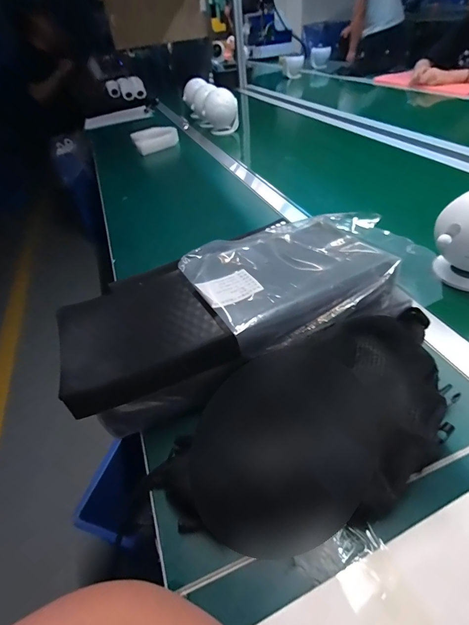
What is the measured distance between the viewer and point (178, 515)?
0.941 feet

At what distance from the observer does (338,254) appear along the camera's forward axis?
37.9cm

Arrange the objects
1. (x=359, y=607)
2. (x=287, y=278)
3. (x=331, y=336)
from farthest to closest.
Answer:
1. (x=287, y=278)
2. (x=331, y=336)
3. (x=359, y=607)

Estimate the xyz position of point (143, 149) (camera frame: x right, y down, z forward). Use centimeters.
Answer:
(-29.1, -52.0, 104.8)

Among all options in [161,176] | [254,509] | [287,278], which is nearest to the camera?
[254,509]

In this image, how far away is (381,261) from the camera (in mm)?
347

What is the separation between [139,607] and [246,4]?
2.686 m

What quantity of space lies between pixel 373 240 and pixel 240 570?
35.7 centimetres

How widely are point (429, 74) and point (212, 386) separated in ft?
5.111

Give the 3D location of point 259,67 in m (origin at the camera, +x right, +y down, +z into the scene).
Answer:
(0.184, -1.771, 2.380)

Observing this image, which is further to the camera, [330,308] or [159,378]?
[330,308]

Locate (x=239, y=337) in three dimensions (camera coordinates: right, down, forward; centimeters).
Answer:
(0.4, 2.4, 30.9)

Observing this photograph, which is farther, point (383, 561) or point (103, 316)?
point (103, 316)

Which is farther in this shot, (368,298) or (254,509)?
(368,298)

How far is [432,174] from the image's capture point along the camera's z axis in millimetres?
988

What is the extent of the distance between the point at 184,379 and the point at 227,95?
3.532 feet

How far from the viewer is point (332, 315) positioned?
0.342m

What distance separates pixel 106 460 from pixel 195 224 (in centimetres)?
94.2

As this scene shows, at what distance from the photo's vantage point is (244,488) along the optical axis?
0.290 m

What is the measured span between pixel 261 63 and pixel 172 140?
69.82 inches

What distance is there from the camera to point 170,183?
124.4 cm

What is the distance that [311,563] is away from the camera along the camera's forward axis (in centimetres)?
25.4

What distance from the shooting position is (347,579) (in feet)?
0.806
